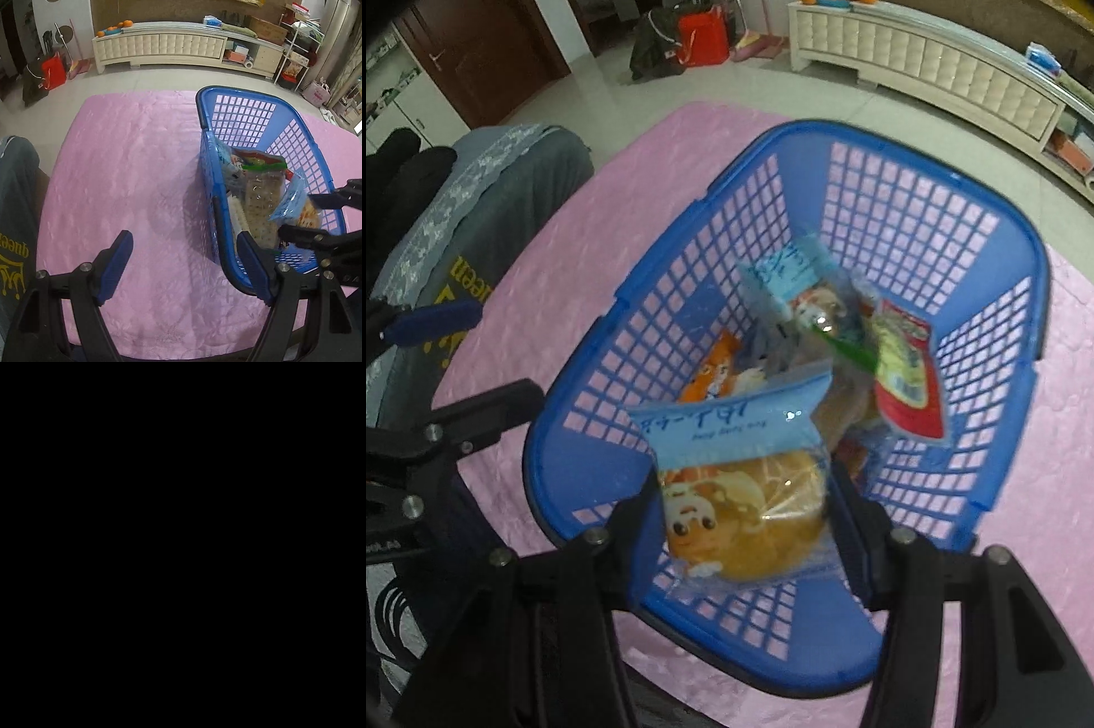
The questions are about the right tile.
Tell me which of the orange wrapper @ [714, 370] and the basket @ [1021, 314] sits nearer to the lens. Format: JSON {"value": "basket"}
Okay, the red pouch @ [906, 387] versus the glossy plastic bun packet @ [747, 504]: which one's closer to the camera? Format: JSON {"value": "glossy plastic bun packet"}
Estimate the distance that separates the orange wrapper @ [714, 370] and the glossy plastic bun packet @ [747, 504]. I need it in inches. A rough figure will do. Format: JSON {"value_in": 5}
Please report the distance between the lens and the point at [884, 488]. I need it in inches. A rough figure will do. Format: JSON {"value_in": 7}
Quick one: the point at [880, 523] nearer the lens than the point at [913, 607]? Format: JSON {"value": false}
For this image, determine the depth of the point at [495, 464]. I need it in inches. A rough figure will do. Format: JSON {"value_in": 10}
